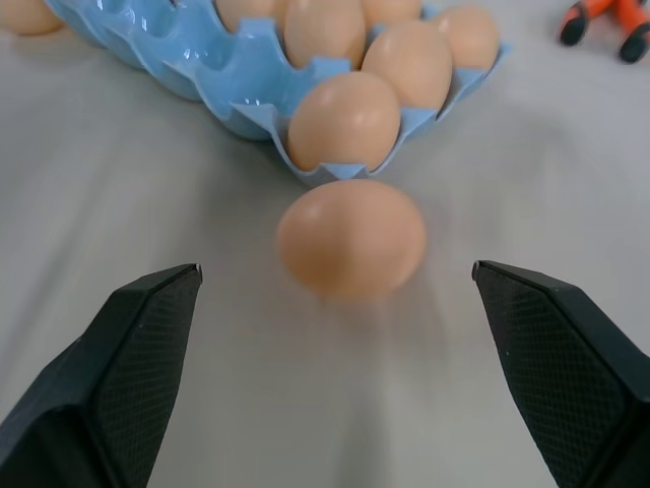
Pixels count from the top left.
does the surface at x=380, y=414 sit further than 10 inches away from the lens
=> No.
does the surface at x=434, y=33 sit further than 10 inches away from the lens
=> No.
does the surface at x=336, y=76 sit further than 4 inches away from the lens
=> Yes.
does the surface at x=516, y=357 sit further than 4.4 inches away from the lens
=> No.
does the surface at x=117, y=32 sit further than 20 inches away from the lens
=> No.
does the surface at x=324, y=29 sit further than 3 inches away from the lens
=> Yes.
